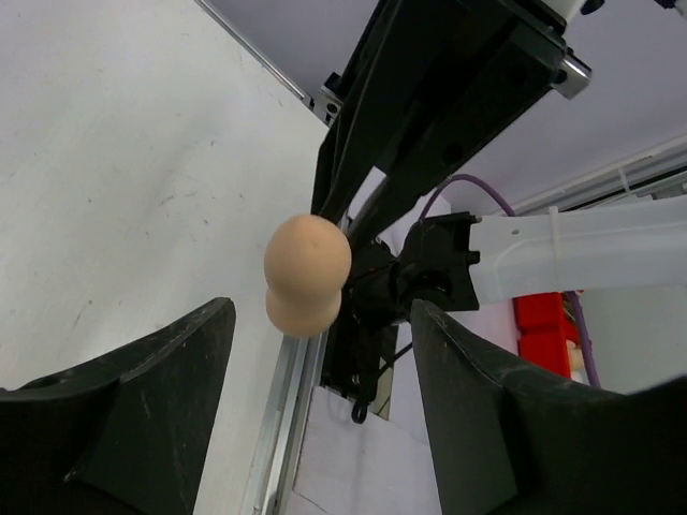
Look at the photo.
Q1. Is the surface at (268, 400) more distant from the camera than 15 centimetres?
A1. Yes

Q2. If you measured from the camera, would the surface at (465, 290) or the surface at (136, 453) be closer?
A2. The surface at (136, 453)

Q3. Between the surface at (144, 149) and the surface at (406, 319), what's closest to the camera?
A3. The surface at (144, 149)

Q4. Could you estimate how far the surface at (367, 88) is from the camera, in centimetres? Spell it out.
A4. Fifteen centimetres

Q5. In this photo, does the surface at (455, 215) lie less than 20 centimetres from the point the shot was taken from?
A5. No

